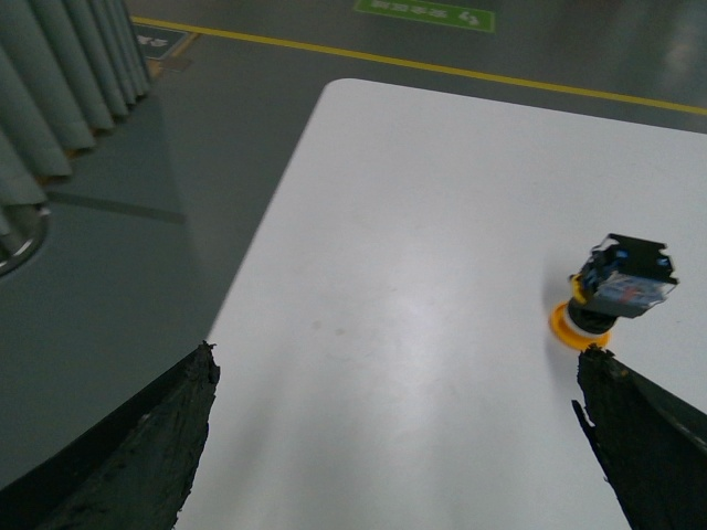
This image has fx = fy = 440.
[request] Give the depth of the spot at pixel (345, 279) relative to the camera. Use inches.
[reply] The depth is 12.0 in.
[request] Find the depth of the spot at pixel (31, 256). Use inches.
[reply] Maybe 48.2 in.
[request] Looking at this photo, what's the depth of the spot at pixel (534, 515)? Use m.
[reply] Close to 0.211 m.
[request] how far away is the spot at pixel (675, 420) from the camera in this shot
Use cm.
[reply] 7.4 cm.
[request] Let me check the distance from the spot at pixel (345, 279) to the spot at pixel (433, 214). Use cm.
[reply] Best guess: 10.1 cm.
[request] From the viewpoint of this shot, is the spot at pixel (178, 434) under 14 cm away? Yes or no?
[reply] Yes
